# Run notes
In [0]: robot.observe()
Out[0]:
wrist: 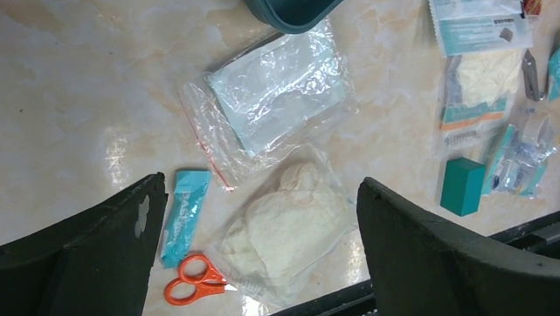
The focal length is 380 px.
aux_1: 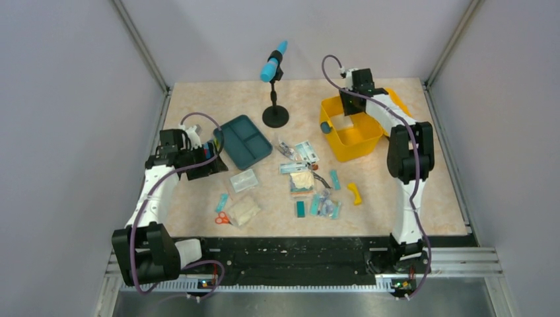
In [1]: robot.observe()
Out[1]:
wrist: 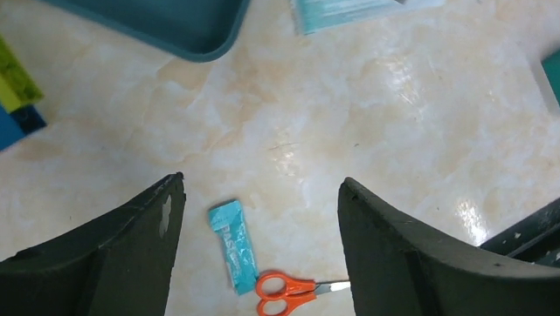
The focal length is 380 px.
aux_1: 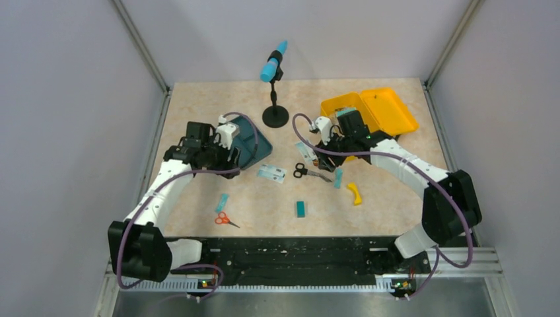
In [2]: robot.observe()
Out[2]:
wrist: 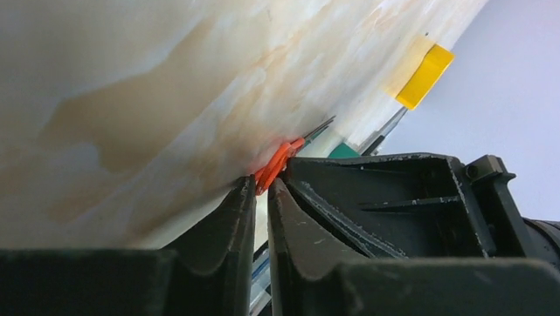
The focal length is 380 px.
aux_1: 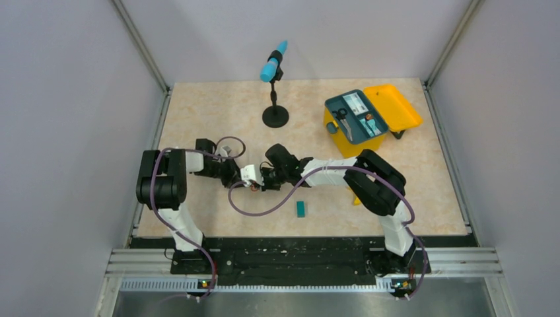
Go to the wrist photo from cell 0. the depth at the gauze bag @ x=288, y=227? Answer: 0.29m
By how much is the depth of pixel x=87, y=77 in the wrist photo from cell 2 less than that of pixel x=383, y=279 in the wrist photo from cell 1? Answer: 0.05m
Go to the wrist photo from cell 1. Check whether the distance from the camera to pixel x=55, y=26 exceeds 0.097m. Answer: yes
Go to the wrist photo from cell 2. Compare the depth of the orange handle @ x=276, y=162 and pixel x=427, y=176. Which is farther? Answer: pixel x=427, y=176
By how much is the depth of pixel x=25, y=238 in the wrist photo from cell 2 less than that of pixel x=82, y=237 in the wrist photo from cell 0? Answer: 0.02m
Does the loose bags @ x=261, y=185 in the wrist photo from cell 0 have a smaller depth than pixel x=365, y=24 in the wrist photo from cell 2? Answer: no
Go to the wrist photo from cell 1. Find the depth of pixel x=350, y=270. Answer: 0.13m
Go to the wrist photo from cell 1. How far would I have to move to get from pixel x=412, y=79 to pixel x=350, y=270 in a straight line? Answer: 0.18m
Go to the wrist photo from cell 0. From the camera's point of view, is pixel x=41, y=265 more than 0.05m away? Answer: yes
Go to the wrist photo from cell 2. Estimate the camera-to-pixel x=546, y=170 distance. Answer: 0.80m
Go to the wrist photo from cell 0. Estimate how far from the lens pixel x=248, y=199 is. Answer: 0.28m
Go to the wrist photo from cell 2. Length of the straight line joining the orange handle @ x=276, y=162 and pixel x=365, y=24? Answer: 0.07m
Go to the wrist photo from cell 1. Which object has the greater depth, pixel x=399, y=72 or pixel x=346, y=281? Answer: pixel x=346, y=281
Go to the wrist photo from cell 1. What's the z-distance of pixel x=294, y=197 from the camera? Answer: 0.28m
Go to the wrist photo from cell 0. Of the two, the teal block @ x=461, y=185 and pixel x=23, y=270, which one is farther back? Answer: the teal block @ x=461, y=185
